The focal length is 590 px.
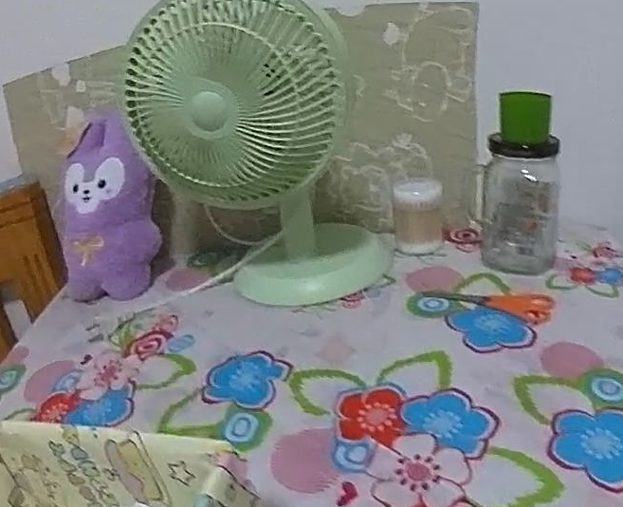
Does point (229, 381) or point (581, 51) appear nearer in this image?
point (229, 381)

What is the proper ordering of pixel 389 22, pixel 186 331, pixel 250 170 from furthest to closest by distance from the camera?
1. pixel 389 22
2. pixel 186 331
3. pixel 250 170

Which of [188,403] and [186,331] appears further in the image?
[186,331]

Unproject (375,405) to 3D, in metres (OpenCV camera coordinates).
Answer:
(0.047, 0.113, 0.421)

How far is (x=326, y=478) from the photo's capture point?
36.2 cm

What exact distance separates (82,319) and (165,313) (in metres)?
0.116

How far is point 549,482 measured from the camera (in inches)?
12.70

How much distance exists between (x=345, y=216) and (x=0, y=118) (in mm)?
505

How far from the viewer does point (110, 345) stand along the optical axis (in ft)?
1.920

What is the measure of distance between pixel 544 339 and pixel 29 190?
65.3 cm

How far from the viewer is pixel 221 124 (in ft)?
1.574

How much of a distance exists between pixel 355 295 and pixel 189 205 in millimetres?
284

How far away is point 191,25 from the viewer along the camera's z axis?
0.464 metres

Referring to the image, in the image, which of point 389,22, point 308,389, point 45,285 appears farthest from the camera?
point 45,285

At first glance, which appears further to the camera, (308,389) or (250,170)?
(250,170)

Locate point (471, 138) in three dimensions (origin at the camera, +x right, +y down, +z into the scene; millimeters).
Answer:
(184, -144, 680)

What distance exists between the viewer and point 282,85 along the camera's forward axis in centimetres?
46.2

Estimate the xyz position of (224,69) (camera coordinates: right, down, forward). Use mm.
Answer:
(-76, -153, 465)

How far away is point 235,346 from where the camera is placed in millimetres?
536

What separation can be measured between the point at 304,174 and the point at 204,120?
103 millimetres

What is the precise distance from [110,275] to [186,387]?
240 millimetres

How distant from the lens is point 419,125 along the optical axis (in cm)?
68.3

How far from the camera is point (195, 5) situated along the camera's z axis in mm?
459
